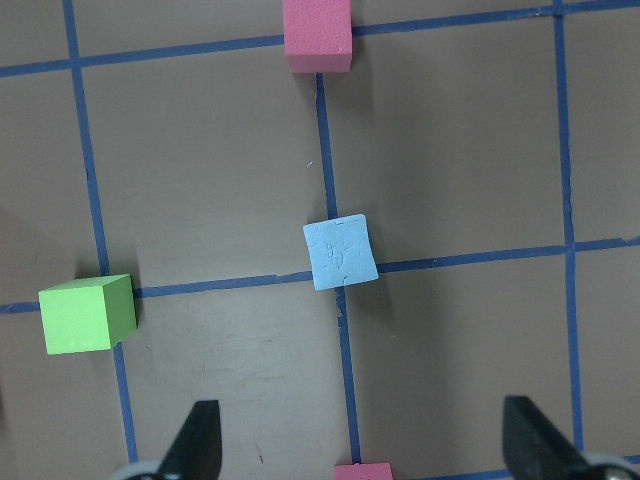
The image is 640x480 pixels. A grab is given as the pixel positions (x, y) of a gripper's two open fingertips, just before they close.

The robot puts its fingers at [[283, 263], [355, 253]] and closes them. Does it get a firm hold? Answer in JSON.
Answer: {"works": false, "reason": "finger_hits_object"}

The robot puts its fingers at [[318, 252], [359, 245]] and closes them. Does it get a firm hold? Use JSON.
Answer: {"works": false, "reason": "too_narrow"}

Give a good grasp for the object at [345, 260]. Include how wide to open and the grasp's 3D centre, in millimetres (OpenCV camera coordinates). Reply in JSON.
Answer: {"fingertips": [[300, 256], [378, 241]], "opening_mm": 79, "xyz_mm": [15, 10, 461]}

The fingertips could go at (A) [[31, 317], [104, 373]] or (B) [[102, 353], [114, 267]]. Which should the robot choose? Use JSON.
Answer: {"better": "B", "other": "slips"}

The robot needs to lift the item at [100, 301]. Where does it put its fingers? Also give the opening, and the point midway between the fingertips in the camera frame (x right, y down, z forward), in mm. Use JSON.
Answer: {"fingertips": [[73, 271], [109, 351]], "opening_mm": 86, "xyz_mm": [-229, 72, 455]}

